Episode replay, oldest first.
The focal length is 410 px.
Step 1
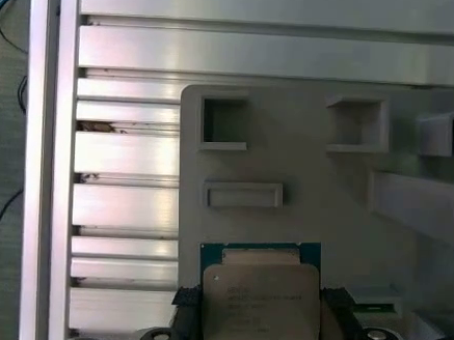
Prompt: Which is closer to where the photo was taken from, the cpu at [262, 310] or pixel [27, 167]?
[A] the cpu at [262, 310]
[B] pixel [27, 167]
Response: A

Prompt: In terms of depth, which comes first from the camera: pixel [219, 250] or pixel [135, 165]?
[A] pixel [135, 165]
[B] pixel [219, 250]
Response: B

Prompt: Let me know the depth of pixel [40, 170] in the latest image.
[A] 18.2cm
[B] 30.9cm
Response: B

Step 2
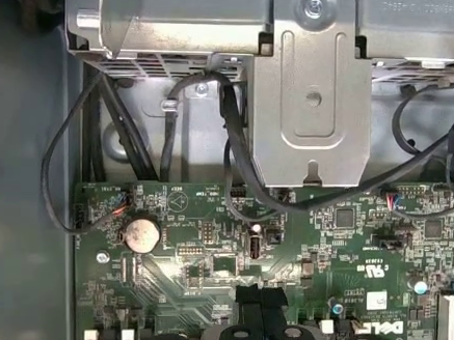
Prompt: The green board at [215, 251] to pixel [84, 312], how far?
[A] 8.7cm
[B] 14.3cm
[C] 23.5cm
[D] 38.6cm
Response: A

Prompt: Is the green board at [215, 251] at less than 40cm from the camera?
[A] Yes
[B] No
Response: A

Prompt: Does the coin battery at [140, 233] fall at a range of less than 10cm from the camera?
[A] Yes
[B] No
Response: B

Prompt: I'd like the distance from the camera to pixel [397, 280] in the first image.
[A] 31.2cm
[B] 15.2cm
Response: A

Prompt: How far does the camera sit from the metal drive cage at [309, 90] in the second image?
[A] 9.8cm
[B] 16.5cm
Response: B

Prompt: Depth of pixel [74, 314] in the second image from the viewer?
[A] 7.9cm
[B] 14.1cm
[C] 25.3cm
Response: C

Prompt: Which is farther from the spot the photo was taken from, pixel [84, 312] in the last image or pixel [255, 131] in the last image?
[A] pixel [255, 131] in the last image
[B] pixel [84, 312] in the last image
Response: B

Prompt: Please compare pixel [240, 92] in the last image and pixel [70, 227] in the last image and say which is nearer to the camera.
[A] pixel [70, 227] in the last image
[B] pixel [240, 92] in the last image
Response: B

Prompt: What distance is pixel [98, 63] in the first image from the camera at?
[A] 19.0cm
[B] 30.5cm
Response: B

